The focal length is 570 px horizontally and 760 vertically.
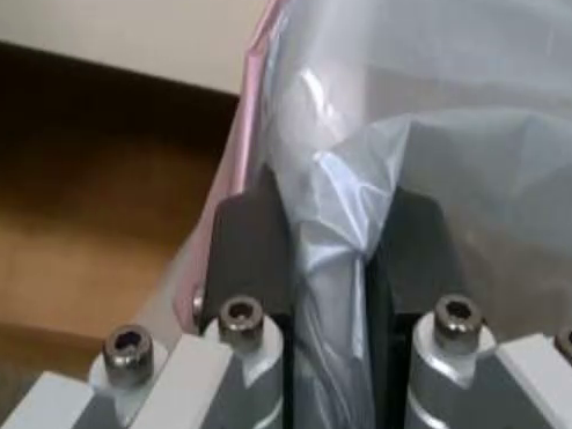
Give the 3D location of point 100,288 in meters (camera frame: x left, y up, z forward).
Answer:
(0.161, -0.047, 0.488)

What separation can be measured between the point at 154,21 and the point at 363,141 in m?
0.202

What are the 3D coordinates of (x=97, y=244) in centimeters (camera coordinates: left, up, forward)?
(17.1, -1.9, 50.9)

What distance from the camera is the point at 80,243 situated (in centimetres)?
50.6

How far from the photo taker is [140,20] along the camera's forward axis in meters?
0.287

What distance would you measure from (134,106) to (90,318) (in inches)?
8.36

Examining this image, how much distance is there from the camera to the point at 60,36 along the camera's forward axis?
29.0 centimetres

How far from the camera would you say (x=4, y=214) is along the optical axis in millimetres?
498

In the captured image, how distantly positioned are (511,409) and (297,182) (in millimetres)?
50

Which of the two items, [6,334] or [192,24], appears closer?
[192,24]

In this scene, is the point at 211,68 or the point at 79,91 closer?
the point at 211,68

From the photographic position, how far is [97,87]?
24.36 inches

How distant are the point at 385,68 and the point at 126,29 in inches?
7.95

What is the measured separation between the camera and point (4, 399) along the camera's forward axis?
0.480m

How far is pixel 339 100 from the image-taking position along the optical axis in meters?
0.115

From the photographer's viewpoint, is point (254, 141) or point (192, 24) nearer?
point (254, 141)

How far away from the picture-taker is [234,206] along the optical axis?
0.118m
